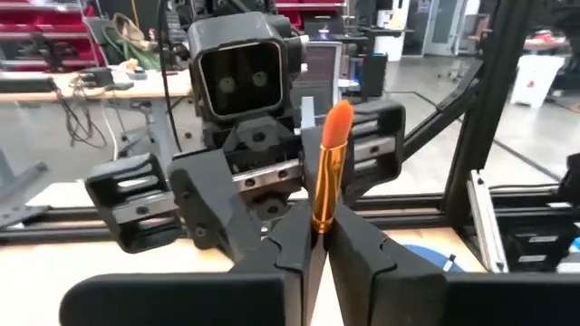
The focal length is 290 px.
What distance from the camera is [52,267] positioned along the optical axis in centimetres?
40.6

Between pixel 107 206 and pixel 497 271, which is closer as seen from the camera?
pixel 107 206

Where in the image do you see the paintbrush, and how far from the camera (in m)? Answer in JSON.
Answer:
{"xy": [328, 167], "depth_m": 0.083}

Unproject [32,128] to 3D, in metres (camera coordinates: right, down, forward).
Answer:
(-2.864, -0.412, 3.193)

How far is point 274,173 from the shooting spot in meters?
0.171

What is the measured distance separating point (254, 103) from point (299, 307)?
5.30 inches

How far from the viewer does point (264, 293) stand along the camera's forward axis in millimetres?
35

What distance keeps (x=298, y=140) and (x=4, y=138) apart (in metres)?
4.040

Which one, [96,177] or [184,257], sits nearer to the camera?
[96,177]

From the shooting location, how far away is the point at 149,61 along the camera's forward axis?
229.1 cm

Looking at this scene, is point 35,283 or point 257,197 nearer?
point 257,197

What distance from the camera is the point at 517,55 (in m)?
0.356

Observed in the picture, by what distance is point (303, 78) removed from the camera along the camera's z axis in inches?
83.36

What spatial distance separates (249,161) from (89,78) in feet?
6.357

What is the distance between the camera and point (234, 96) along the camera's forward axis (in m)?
0.169

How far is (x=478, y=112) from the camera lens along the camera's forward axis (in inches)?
15.49

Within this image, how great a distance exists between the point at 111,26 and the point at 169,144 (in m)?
1.158

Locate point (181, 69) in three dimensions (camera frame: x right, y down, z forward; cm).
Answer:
(-87.1, -75.8, 229.7)
